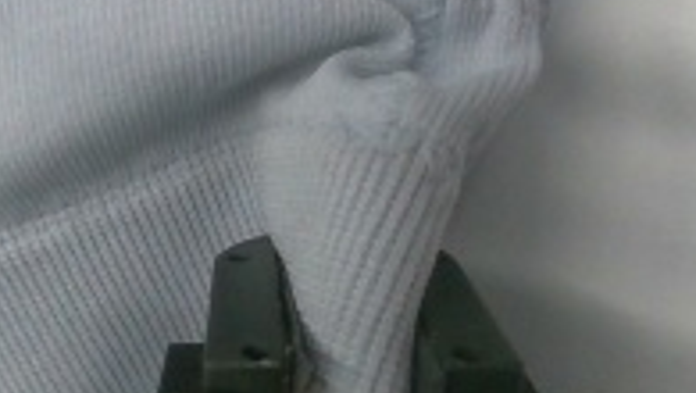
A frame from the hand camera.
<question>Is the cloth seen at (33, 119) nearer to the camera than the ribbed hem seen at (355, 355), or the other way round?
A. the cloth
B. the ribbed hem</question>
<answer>B</answer>
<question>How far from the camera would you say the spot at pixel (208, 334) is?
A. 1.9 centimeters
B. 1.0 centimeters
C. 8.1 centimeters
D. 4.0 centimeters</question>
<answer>C</answer>
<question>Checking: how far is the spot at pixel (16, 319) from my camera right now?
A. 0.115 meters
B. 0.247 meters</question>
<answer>A</answer>
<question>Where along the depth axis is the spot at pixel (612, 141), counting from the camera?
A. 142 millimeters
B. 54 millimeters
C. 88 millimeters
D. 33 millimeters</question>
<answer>A</answer>
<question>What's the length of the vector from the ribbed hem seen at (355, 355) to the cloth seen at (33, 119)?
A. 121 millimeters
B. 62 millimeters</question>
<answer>B</answer>
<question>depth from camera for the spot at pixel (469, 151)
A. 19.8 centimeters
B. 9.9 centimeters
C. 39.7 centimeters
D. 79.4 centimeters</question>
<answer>B</answer>
